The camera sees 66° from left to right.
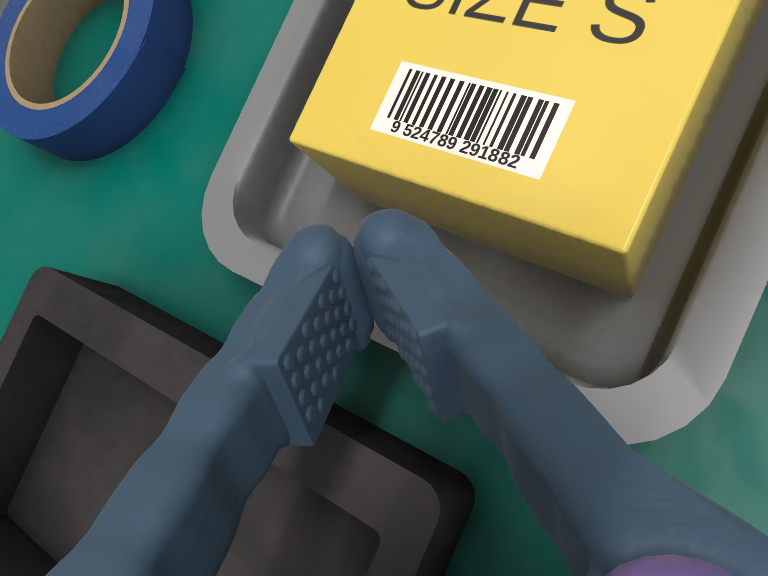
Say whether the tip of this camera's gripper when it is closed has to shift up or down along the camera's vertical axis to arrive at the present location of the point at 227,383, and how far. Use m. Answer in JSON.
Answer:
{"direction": "down", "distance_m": 0.020}

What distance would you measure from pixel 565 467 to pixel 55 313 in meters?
0.217

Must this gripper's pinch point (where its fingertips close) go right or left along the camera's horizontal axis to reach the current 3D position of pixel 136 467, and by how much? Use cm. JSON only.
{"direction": "left", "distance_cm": 3.2}

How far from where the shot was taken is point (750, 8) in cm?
15.1

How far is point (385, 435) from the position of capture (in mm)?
194

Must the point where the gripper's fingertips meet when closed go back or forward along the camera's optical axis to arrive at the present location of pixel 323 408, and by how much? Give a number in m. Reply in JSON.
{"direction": "back", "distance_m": 0.024}

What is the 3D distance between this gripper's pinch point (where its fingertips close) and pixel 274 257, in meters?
0.072

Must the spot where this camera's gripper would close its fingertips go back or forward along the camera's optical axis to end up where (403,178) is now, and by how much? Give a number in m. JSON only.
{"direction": "forward", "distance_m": 0.021}

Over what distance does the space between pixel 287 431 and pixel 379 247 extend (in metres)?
0.039

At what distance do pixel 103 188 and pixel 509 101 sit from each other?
0.216 meters

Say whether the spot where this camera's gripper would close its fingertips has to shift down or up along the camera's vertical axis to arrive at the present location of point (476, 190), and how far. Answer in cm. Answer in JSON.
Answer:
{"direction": "up", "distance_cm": 2.0}

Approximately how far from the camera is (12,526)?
0.247m

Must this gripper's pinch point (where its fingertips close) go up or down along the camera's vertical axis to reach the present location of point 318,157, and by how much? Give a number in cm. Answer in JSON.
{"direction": "up", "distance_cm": 3.5}

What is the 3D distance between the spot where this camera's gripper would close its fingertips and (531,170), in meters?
0.047

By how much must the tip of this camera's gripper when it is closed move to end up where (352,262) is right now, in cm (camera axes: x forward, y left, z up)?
(-1.2, 0.2, 0.1)

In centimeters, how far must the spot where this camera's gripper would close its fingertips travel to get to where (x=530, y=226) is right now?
4.2

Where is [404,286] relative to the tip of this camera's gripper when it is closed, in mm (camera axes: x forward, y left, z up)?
(-29, -8, -4)

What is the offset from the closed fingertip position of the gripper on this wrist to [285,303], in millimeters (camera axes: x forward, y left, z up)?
(-25, 14, -7)

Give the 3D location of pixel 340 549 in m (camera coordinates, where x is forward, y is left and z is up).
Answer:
(0.191, 0.014, -0.084)

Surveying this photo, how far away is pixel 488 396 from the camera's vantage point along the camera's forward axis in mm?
88
